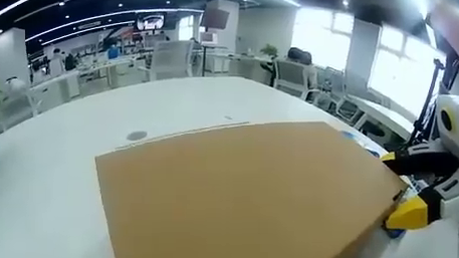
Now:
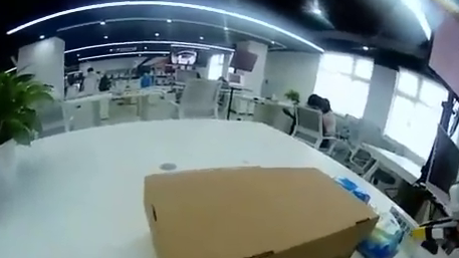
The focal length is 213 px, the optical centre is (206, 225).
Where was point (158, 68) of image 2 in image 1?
[125, 38]
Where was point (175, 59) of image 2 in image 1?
[141, 25]
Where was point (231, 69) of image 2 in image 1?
[202, 28]
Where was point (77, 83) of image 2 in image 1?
[43, 68]
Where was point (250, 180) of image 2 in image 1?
[249, 145]
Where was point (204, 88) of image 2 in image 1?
[175, 50]
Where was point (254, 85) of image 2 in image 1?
[228, 43]
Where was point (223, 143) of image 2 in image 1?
[201, 101]
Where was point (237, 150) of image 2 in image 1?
[219, 107]
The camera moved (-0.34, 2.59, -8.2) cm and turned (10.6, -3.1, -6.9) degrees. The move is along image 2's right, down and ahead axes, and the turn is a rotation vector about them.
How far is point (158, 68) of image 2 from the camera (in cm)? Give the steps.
Match in image 1: (125, 38)
Lens distortion: too large to triangulate
Depth ≈ 447.0 cm
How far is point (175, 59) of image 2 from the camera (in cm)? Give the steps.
Match in image 1: (141, 25)
Lens distortion: too large to triangulate
Depth ≈ 248.6 cm
